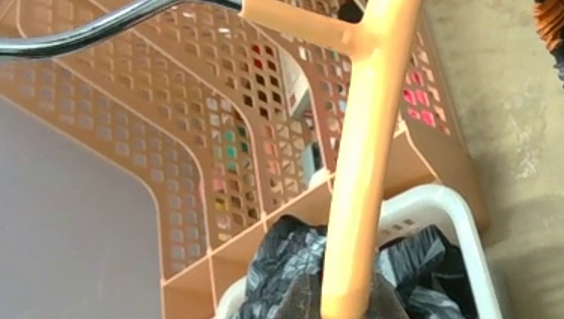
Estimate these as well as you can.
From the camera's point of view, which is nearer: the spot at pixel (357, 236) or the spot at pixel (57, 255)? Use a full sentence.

Of the spot at pixel (357, 236) and the spot at pixel (57, 255), nearest the camera position is the spot at pixel (357, 236).

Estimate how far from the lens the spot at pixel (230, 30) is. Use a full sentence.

The camera sees the spot at pixel (230, 30) at a depth of 683 mm.

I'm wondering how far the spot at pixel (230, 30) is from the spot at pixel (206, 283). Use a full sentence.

The straight-line distance between the spot at pixel (206, 283) and the spot at pixel (230, 30) is 255 mm.

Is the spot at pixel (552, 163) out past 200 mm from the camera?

Yes

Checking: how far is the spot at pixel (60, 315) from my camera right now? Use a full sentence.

The camera is separated from the spot at pixel (60, 315) by 669 mm.

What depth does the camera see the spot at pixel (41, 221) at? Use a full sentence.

The spot at pixel (41, 221) sits 680 mm from the camera.

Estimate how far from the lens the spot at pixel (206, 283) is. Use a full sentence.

The spot at pixel (206, 283) is at a depth of 652 mm.

